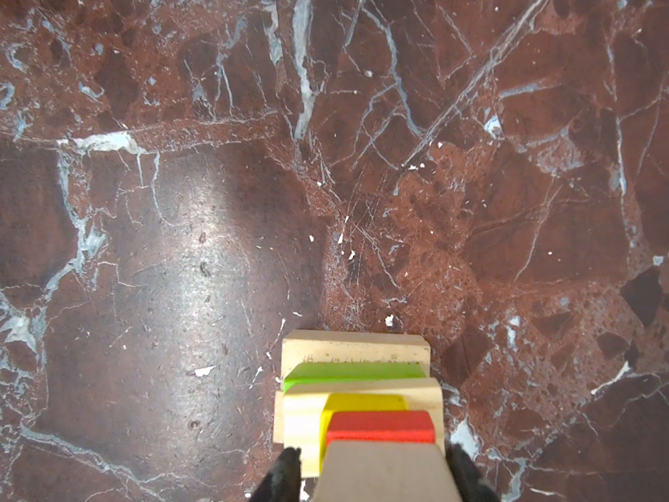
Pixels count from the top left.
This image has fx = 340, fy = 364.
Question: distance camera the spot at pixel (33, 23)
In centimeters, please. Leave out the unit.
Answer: 24

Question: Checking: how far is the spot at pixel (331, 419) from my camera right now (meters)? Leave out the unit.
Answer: 0.10

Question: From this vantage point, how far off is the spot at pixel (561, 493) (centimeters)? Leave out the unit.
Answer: 18

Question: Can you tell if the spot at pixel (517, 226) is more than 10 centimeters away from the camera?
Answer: Yes

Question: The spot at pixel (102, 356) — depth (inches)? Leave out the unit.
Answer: 9

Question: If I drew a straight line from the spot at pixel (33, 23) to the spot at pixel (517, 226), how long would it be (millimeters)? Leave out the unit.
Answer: 317

